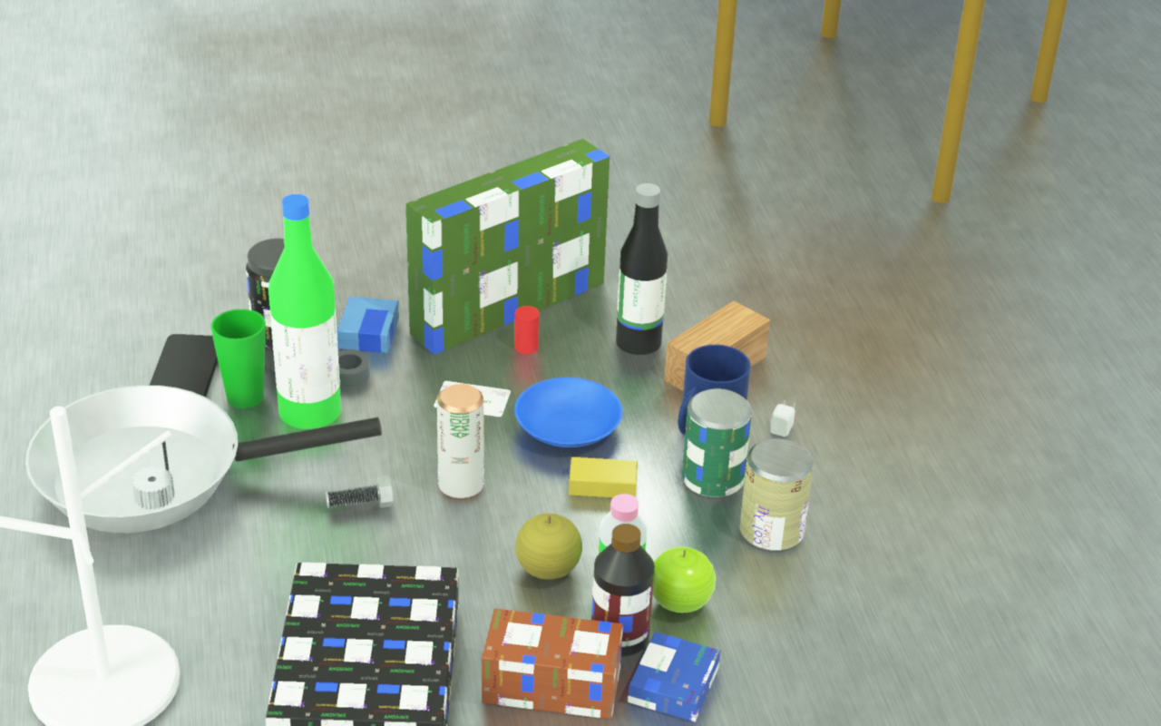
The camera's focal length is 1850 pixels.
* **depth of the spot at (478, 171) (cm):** 275
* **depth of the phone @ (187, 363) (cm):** 233
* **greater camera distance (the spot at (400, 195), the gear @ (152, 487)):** spot at (400, 195)
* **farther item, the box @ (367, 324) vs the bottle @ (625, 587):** box
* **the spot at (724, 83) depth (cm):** 284
